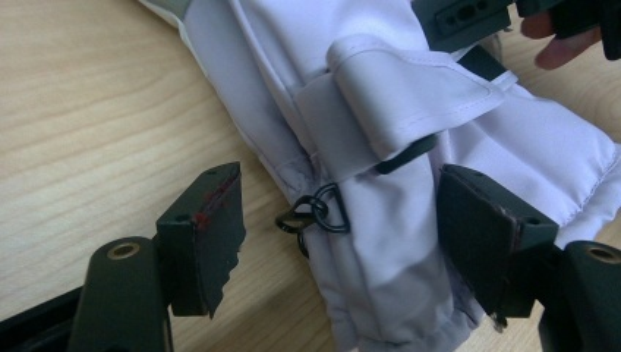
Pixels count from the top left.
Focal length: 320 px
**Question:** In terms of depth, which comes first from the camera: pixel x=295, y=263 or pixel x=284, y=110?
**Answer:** pixel x=284, y=110

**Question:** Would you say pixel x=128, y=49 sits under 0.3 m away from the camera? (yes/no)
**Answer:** yes

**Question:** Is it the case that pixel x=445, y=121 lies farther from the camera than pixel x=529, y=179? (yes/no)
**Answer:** no

